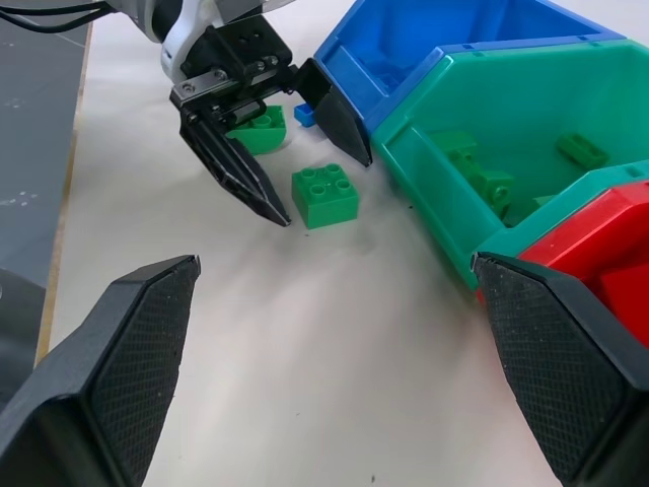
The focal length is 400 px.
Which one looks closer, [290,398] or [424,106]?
[290,398]

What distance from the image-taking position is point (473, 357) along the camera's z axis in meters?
0.181

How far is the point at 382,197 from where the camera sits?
25.6 centimetres

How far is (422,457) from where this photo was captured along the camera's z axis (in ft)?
0.500

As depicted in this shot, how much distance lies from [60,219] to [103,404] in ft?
0.682

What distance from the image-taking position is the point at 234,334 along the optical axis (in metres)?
0.187

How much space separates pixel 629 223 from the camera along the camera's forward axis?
0.152 metres

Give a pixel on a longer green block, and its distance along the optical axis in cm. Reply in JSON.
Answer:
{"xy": [256, 128], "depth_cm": 26.0}

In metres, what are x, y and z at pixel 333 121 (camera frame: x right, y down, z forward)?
(0.009, -0.078, 0.258)

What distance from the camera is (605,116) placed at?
0.885 ft

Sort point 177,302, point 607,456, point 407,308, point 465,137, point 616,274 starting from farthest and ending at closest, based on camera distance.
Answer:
1. point 465,137
2. point 407,308
3. point 616,274
4. point 177,302
5. point 607,456

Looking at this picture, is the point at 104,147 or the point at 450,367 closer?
the point at 450,367

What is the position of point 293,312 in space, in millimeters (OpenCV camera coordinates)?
(-13, 34, 196)

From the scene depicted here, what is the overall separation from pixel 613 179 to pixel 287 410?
0.524 ft

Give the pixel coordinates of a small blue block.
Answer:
[305,114]

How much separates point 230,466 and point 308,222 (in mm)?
129

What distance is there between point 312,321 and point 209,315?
5.0 centimetres

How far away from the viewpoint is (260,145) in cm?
26.8

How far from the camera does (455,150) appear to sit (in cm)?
24.0
